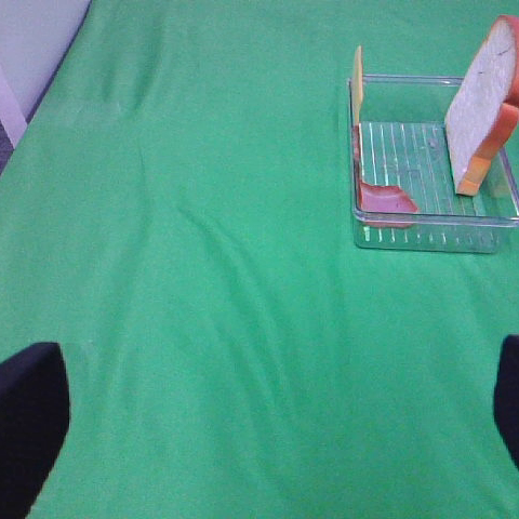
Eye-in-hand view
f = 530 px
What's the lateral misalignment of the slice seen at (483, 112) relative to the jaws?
right 17.9 cm
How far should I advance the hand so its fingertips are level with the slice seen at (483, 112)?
36.3 cm
